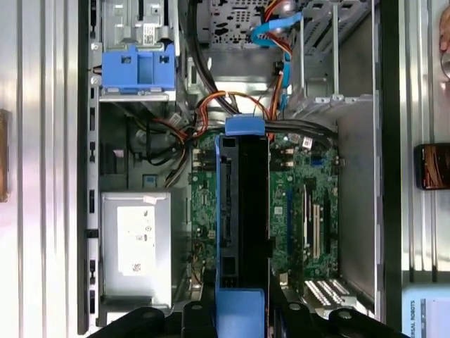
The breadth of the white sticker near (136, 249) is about 1.7 inches.
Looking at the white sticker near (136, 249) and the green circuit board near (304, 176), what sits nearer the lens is the white sticker.
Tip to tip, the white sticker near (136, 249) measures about 3.1 inches.
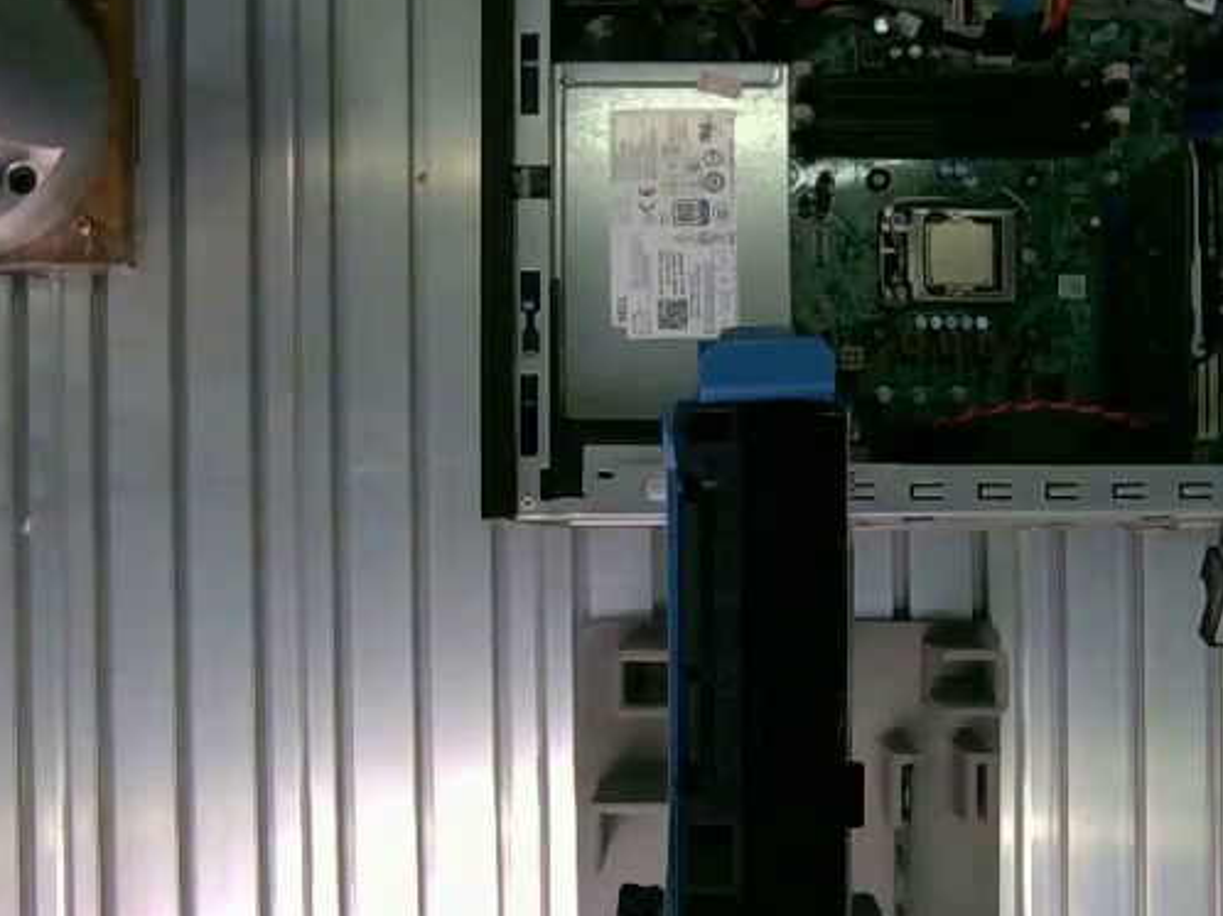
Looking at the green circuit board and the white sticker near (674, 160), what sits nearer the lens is the white sticker.
